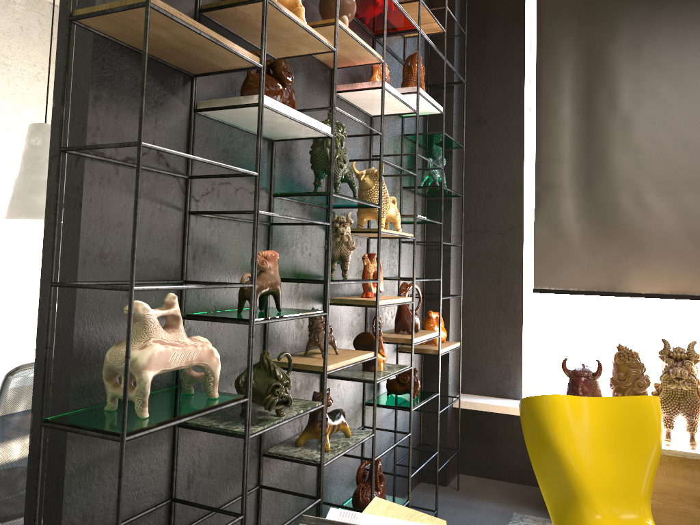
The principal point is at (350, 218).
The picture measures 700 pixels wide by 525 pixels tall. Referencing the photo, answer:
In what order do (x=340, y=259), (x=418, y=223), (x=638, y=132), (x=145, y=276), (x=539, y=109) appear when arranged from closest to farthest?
(x=145, y=276) < (x=340, y=259) < (x=418, y=223) < (x=638, y=132) < (x=539, y=109)

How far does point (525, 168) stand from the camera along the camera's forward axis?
4324mm

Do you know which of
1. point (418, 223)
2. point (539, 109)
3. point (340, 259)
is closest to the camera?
point (340, 259)

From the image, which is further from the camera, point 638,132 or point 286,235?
point 638,132

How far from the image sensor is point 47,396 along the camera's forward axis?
5.12ft

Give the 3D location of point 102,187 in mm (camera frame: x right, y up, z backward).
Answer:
(-672, 84, -1644)

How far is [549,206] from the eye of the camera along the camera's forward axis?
4.19 meters

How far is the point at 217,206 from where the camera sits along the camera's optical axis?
210 cm

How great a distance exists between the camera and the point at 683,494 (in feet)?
10.5

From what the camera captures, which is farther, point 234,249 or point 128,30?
point 234,249

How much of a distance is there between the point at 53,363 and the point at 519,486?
3.47 meters

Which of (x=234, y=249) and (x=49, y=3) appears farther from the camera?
(x=234, y=249)

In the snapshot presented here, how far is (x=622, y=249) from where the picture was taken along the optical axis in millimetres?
3949

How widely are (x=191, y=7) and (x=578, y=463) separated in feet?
8.03

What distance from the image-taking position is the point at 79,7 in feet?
5.41

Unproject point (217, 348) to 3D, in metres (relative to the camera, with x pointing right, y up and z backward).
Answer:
(-0.46, -0.45, -2.10)

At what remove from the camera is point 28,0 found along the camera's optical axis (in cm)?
152

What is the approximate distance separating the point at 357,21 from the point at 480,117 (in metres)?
1.60

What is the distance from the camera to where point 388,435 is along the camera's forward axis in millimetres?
3568

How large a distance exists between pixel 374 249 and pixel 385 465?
4.16ft

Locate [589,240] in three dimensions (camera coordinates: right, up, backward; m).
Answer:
(1.61, -0.15, -4.06)

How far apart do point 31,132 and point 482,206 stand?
3.36 meters

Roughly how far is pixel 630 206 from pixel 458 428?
76.0 inches
